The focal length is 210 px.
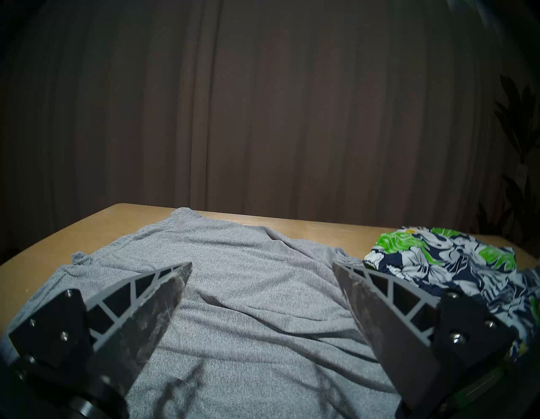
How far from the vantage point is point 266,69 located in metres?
0.872

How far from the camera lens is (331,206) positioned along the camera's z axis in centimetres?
104.1

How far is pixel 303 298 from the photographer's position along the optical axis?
233 millimetres

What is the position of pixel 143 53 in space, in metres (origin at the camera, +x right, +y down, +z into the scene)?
(-0.573, -0.724, 0.816)

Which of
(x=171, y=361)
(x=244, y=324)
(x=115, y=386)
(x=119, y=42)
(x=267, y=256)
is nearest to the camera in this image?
(x=115, y=386)

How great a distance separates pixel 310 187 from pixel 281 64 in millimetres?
581

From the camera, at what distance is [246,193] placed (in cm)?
102.9

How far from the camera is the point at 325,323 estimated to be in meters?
0.183

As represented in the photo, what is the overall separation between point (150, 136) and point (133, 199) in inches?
13.18

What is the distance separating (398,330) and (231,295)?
188mm

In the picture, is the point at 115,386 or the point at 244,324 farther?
the point at 244,324

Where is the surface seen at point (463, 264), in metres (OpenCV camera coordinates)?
(0.345, 0.098, 0.297)

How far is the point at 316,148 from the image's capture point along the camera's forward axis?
965 millimetres

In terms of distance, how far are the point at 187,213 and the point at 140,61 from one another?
0.914m

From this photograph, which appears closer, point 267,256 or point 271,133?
point 267,256

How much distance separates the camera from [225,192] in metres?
1.023

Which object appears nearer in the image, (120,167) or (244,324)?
(244,324)

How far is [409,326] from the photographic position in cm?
5.2

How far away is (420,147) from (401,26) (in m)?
0.614

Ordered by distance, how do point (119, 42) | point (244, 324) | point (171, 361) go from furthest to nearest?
point (119, 42), point (244, 324), point (171, 361)

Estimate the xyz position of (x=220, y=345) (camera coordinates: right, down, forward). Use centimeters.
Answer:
(-3.7, 11.3, 15.9)

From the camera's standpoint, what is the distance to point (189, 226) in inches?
14.44

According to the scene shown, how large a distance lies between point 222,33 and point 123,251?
1.012m
